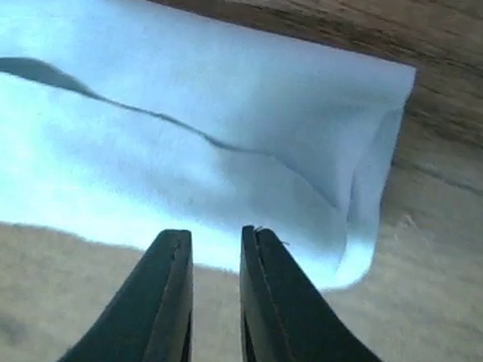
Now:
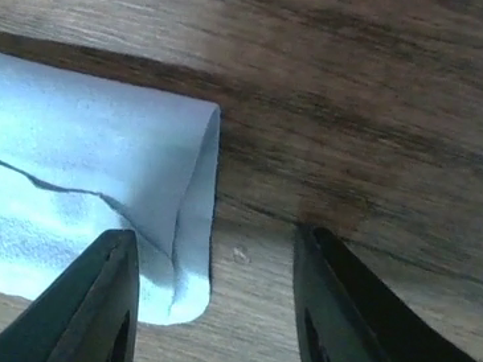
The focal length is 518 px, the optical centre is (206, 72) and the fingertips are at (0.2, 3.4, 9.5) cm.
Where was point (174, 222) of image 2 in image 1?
[350, 183]
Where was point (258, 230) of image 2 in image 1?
[430, 196]
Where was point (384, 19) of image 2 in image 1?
out of view
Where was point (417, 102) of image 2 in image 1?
out of view
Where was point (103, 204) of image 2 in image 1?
[280, 164]
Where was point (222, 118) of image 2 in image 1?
[411, 82]
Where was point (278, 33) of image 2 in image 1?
[480, 0]
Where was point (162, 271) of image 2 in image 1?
[335, 230]
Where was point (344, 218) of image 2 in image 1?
out of view
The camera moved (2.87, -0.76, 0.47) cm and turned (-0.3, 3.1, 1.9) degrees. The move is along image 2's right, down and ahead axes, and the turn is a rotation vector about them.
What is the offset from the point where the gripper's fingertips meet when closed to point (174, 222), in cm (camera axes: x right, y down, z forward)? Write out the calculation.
Match in image 1: (350, 183)
Lens distortion: small
Corrected for the turn = (350, 183) rotated by (0.3, -3.1, -1.9) degrees = (324, 174)
Shift in x = 324 − 174 = 150 px
Pixels from centre = 324 − 206 = 118 px
Depth = (focal length × move right − pixels from centre × move ahead) / shift = (518 × 2.87 − 118 × 0.47) / 150 = (1486.66 − 55.46) / 150 = 1431.2 / 150 = 9.5 cm
Right of the camera = (x − centre x) × depth / focal length = (174 − 206) × 9.5 / 518 = -0.6 cm
Down from the camera = (y − centre y) × depth / focal length = (222 − 72) × 9.5 / 518 = 2.8 cm
Offset = (right, down, depth) − fingertips = (-0.6, 2.8, 9.5) − (0.2, 3.4, 9.5) = (-0.8, -0.6, 0.0) cm
Is that point where the fingertips would close? yes
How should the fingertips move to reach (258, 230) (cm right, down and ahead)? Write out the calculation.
Match in image 1: (430, 196)
Lens distortion: small
Corrected for the turn = (430, 196) rotated by (0.3, -3.1, -1.9) degrees = (401, 184)
Shift in x = 401 − 258 = 143 px
Pixels from centre = 401 − 206 = 195 px
Depth = (focal length × move right − pixels from centre × move ahead) / shift = (518 × 2.87 − 195 × 0.47) / 143 = (1486.66 − 91.65) / 143 = 1395.01 / 143 = 9.8 cm
Right of the camera = (x − centre x) × depth / focal length = (258 − 206) × 9.8 / 518 = 1.0 cm
Down from the camera = (y − centre y) × depth / focal length = (230 − 72) × 9.8 / 518 = 3.0 cm
Offset = (right, down, depth) − fingertips = (1.0, 3.0, 9.8) − (0.2, 3.4, 9.5) = (0.8, -0.4, 0.3) cm
Is that point where the fingertips would close? yes
